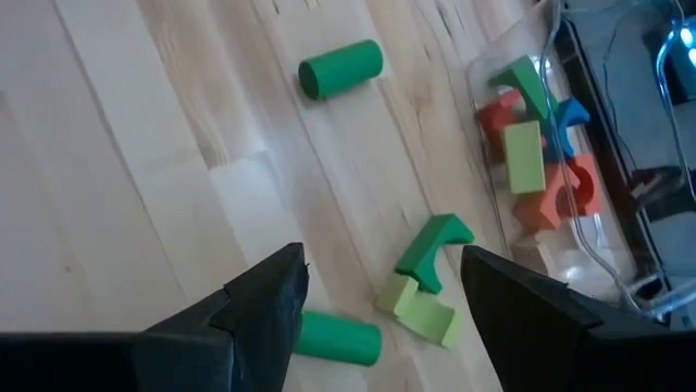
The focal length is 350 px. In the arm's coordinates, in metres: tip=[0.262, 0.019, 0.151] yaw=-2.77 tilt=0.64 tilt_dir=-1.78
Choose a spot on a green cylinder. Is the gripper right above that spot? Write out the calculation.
Green cylinder: at (334, 71)
Where the gripper would land: (284, 256)
Gap right in the picture ≈ 0.025 m
Gap up in the picture ≈ 0.132 m
Picture right, in the arm's axes = (cos(yaw), sin(yaw)) = (cos(-2.77), sin(-2.77)) = (-0.932, -0.363)
Picture up, in the arm's axes = (-sin(yaw), cos(yaw)) = (0.363, -0.932)
Move = gap right · picture right + gap up · picture up = 0.025 · (-0.932, -0.363) + 0.132 · (0.363, -0.932) = (0.025, -0.132) m
Goal = tip + move = (0.262, 0.019) + (0.025, -0.132) = (0.287, -0.113) m
Length of the move = √(0.025² + (-0.132)²) = 0.134 m
Lined up (within 0.02 m)? 0.134 ≥ 0.02, so no
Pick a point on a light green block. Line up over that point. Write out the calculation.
Light green block: at (525, 172)
Where the gripper would land: (284, 256)
Gap right in the picture ≈ 0.204 m
Gap up in the picture ≈ 0.074 m
Picture right, in the arm's axes = (cos(yaw), sin(yaw)) = (cos(-2.77), sin(-2.77)) = (-0.932, -0.363)
Picture up, in the arm's axes = (-sin(yaw), cos(yaw)) = (0.363, -0.932)
Move = gap right · picture right + gap up · picture up = 0.204 · (-0.932, -0.363) + 0.074 · (0.363, -0.932) = (-0.163, -0.143) m
Goal = tip + move = (0.262, 0.019) + (-0.163, -0.143) = (0.099, -0.124) m
Length of the move = √((-0.163)² + (-0.143)²) = 0.217 m
Lined up to begin with (within 0.02 m)? 0.217 ≥ 0.02, so no
